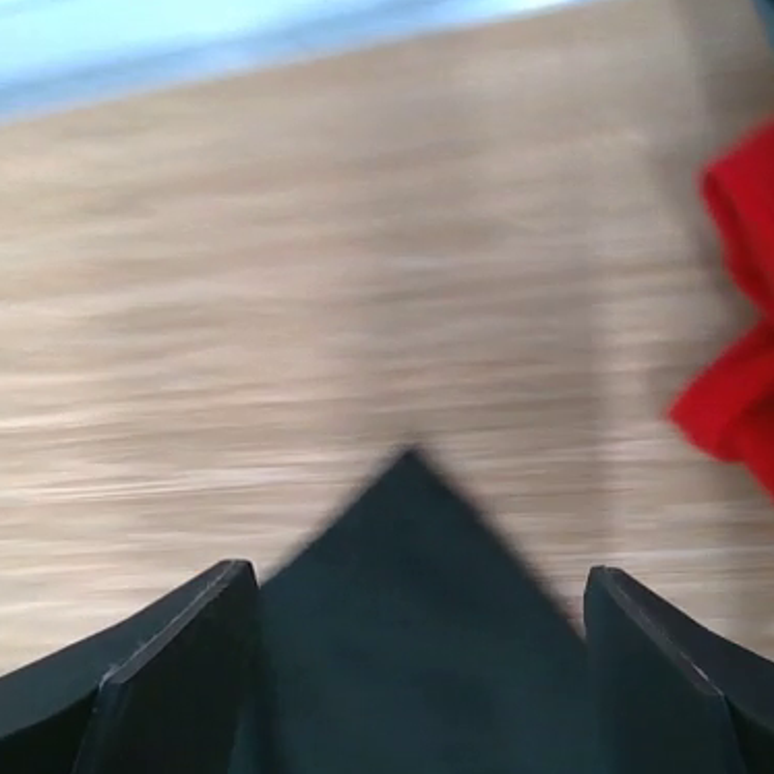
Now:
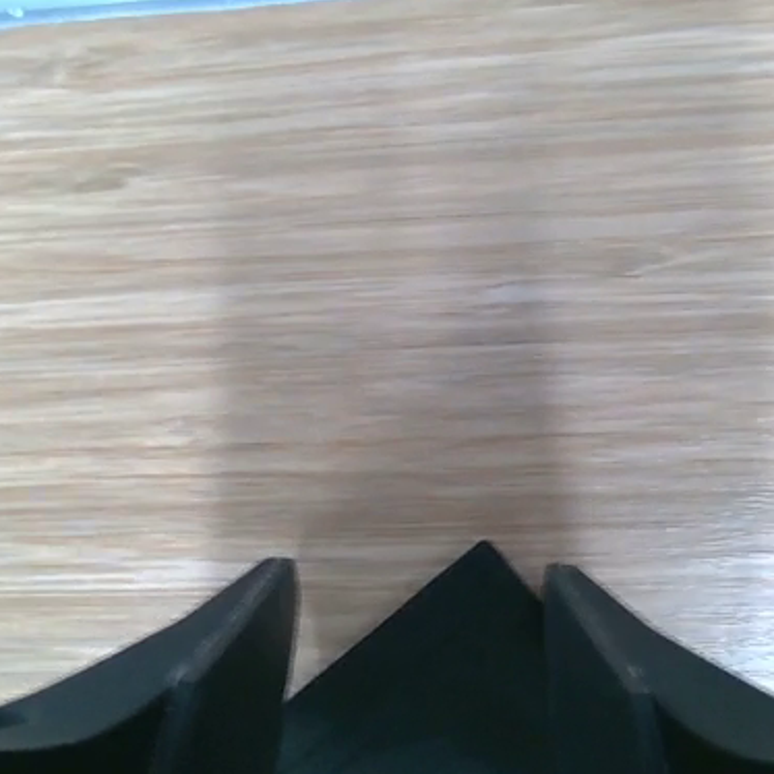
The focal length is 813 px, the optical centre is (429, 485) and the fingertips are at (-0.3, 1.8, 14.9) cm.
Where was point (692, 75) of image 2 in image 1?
[530, 94]
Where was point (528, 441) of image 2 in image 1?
[436, 370]
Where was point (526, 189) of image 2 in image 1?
[422, 186]
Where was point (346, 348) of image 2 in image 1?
[304, 312]
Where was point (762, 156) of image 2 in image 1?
[584, 149]
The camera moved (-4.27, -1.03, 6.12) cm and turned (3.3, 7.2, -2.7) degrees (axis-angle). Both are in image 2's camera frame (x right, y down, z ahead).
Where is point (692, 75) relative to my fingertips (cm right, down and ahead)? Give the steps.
In image 1: (530, 94)
Lens distortion: small
Without the rotation = (530, 94) rotated by (-3.3, -7.2, 2.7) degrees = (443, 156)
Disparity in x = 443 - 692 = -249 px
Pixels from centre = 443 - 429 = 14 px
Depth = (focal length × move right - pixels from centre × move ahead) / disparity = (813 × (-4.27) - 14 × 6.12) / (-249) = (-3471.51 - 85.68) / (-249) = -3557.19 / (-249) = 14.3 cm
Right of the camera = (x - centre x) × depth / focal length = (692 - 429) × 14.3 / 813 = 4.6 cm
Down from the camera = (y - centre y) × depth / focal length = (75 - 485) × 14.3 / 813 = -7.2 cm
Offset = (right, down, depth) - fingertips = (4.6, -7.2, 14.3) - (-0.3, 1.8, 14.9) = (4.9, -9.0, -0.6) cm
Would closing now pinch that exact spot? no
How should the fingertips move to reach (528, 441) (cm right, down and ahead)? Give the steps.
In image 1: (436, 370)
Lens distortion: small
Without the rotation = (436, 370) rotated by (-3.3, -7.2, 2.7) degrees = (338, 415)
Disparity in x = 338 - 528 = -190 px
Pixels from centre = 338 - 429 = -91 px
Depth = (focal length × move right - pixels from centre × move ahead) / disparity = (813 × (-4.27) - (-91) × 6.12) / (-190) = (-3471.51 - (-556.92)) / (-190) = -2914.59 / (-190) = 15.3 cm
Right of the camera = (x - centre x) × depth / focal length = (528 - 429) × 15.3 / 813 = 1.9 cm
Down from the camera = (y - centre y) × depth / focal length = (441 - 485) × 15.3 / 813 = -0.8 cm
Offset = (right, down, depth) - fingertips = (1.9, -0.8, 15.3) - (-0.3, 1.8, 14.9) = (2.2, -2.6, 0.4) cm
Would closing now pinch that exact spot? no
